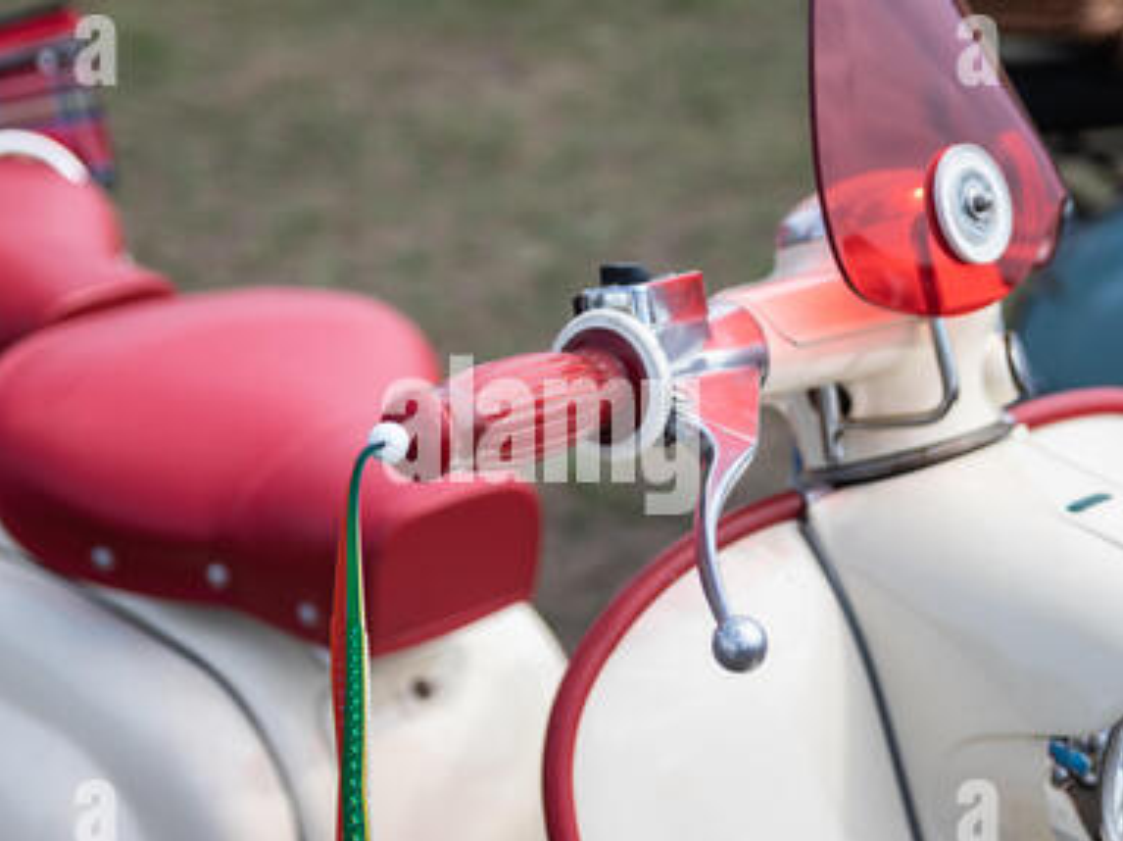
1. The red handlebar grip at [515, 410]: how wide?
roughly 4.5 centimetres
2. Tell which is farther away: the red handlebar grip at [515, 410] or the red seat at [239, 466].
the red seat
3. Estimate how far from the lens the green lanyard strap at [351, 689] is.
roughly 106.0 centimetres
